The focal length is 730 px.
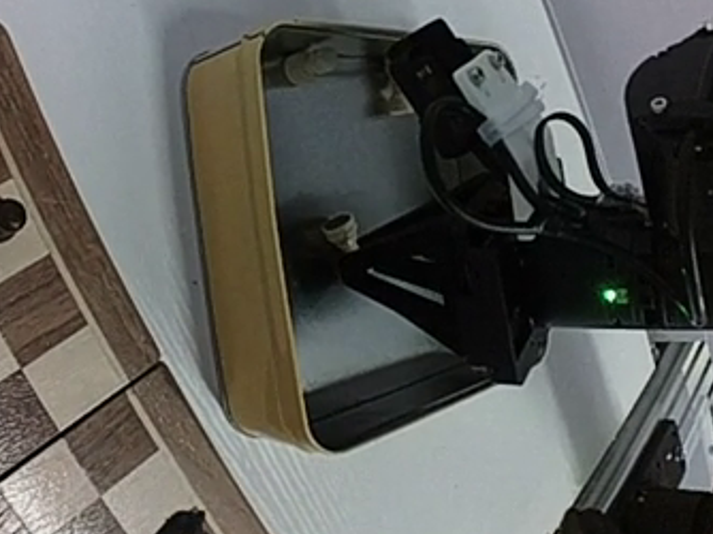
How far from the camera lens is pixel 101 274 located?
261mm

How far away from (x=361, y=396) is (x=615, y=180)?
35.1 centimetres

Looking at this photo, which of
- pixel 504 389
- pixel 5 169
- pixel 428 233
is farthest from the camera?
pixel 504 389

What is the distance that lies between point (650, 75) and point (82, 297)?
21.6 centimetres

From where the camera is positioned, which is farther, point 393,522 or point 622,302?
point 393,522

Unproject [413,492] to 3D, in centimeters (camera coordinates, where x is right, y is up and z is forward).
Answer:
(3.2, -13.1, 40.8)

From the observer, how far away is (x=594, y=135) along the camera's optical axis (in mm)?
598

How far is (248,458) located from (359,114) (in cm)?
18.7

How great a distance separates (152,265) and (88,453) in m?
0.087

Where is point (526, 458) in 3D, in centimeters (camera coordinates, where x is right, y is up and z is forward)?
(11.6, -13.5, 48.7)

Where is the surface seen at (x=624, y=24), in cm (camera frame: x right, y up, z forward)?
(21.6, 19.1, 53.3)

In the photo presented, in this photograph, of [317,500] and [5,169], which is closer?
[5,169]

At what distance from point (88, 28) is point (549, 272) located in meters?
0.217

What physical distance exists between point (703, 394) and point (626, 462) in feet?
0.499

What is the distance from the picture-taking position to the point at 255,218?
284 mm

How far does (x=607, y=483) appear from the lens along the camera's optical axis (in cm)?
55.3

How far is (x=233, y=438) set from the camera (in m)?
0.328

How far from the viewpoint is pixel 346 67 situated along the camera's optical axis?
0.379 meters

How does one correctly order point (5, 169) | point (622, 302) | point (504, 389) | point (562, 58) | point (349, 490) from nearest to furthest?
1. point (5, 169)
2. point (622, 302)
3. point (349, 490)
4. point (504, 389)
5. point (562, 58)

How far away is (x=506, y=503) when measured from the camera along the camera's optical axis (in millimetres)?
471

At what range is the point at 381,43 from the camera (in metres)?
0.357

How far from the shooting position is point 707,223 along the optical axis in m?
0.220

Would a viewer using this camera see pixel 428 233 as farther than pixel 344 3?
No
